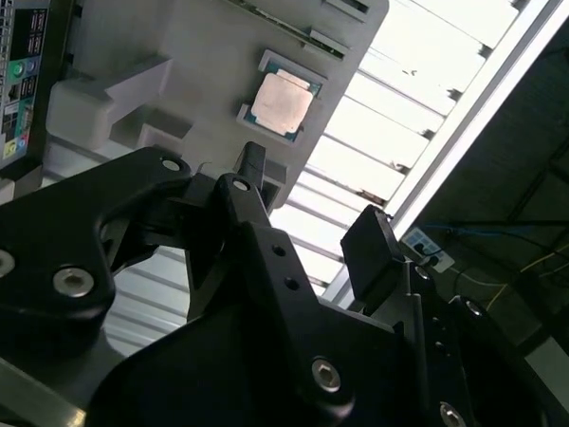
What depth would a depth sensor at the camera report for the spot at (533, 177)?
(A) 82 cm
(B) 122 cm
-> (B)
What depth would a depth sensor at the camera report for the spot at (103, 280)?
(A) 1 cm
(B) 14 cm
(C) 6 cm
(D) 3 cm
-> (C)
What depth would a depth sensor at the camera report for the cpu located at (281, 102)?
(A) 31 cm
(B) 62 cm
(C) 125 cm
-> (A)
What depth would a depth sensor at the camera report for the spot at (373, 350)?
(A) 14 cm
(B) 8 cm
(C) 25 cm
-> (B)
What depth would a depth sensor at the camera report for the spot at (128, 118)?
(A) 22 cm
(B) 50 cm
(C) 33 cm
-> (C)
What depth would a depth sensor at the camera report for the spot at (310, 213)?
(A) 14 cm
(B) 23 cm
(C) 8 cm
(D) 39 cm
-> (D)
What distance separates the spot at (309, 304) from the camera?
(A) 4 cm
(B) 8 cm
-> (B)
